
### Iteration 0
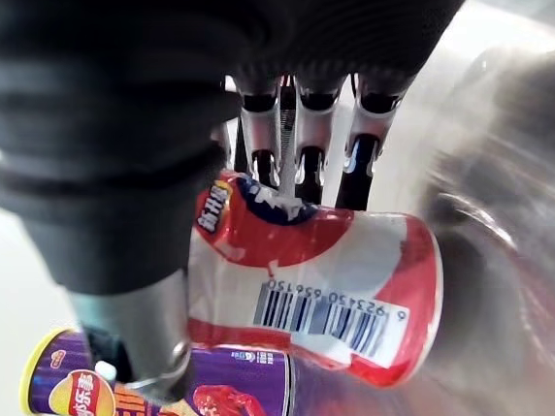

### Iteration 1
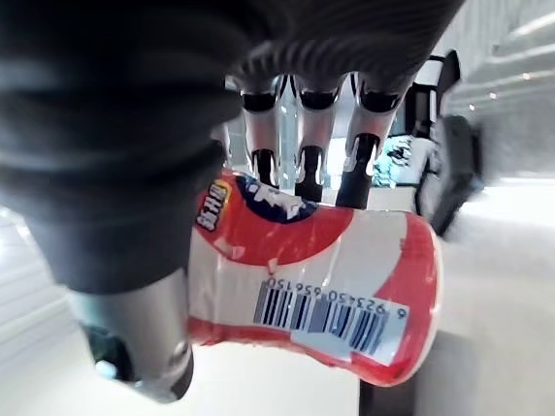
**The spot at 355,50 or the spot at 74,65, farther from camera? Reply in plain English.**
Of the spot at 355,50 and the spot at 74,65, the one farther from the camera is the spot at 355,50.

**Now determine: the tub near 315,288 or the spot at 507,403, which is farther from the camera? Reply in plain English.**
Of the tub near 315,288 and the spot at 507,403, the one sitting further away is the spot at 507,403.

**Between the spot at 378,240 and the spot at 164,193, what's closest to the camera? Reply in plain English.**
The spot at 378,240 and the spot at 164,193 differ in depth, and the closer of them is the spot at 164,193.

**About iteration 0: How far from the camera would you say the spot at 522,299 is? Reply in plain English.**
The photo places the spot at 522,299 at a depth of 10.5 centimetres.

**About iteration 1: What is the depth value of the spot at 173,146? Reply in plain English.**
The spot at 173,146 has a depth from the camera of 5.3 centimetres.

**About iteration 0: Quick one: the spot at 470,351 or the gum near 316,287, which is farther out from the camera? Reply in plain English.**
Given the gum near 316,287 and the spot at 470,351, the farther one from the lens is the spot at 470,351.

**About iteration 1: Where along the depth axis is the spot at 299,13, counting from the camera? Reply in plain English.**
The camera sees the spot at 299,13 at a depth of 6.1 centimetres.

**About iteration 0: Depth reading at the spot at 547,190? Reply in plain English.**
The distance between the camera and the spot at 547,190 comes out to 10.6 centimetres.

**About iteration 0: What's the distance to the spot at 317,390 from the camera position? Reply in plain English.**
Seen from the camera, the spot at 317,390 lies at a depth of 21.8 centimetres.

